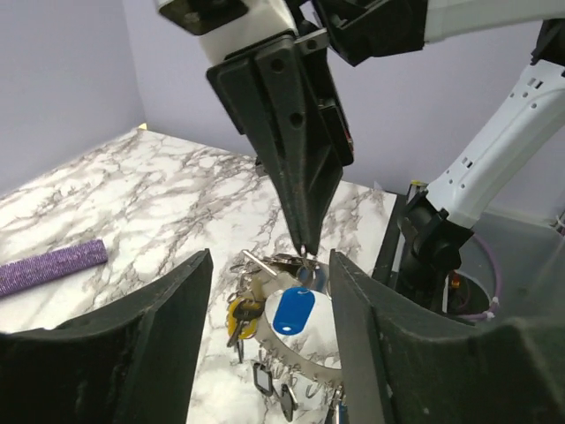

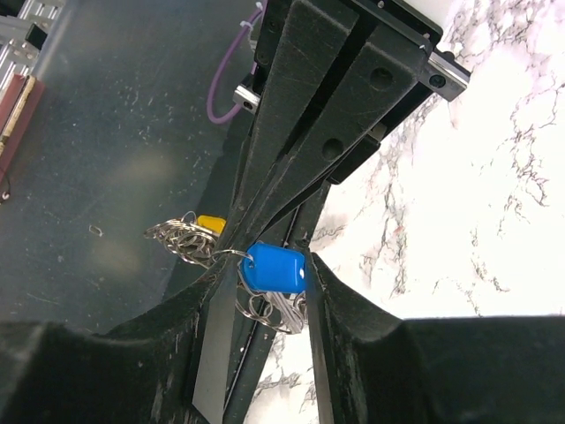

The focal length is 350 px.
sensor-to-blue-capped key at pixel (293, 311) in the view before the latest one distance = 8.5 inches.
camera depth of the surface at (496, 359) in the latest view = 1.2 inches.
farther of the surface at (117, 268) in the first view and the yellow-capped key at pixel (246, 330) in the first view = The surface at (117, 268) in the first view.
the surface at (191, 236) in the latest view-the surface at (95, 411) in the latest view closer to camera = The surface at (95, 411) in the latest view.
